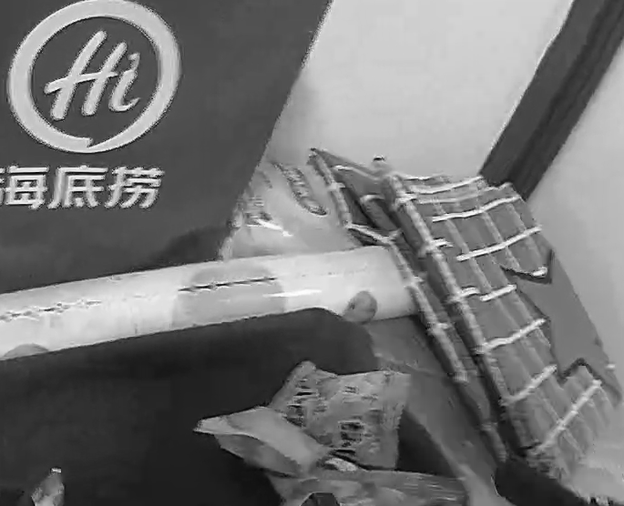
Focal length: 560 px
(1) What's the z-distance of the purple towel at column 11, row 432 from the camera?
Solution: 24.0 cm.
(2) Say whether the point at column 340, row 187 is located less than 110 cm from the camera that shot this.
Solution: Yep.
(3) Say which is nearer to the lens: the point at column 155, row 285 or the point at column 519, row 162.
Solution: The point at column 155, row 285.
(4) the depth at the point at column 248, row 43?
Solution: 28.2 cm.
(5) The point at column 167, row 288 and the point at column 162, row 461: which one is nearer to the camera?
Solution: The point at column 162, row 461.
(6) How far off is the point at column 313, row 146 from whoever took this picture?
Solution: 54.1 cm.
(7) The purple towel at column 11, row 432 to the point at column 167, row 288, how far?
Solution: 12.0 cm.
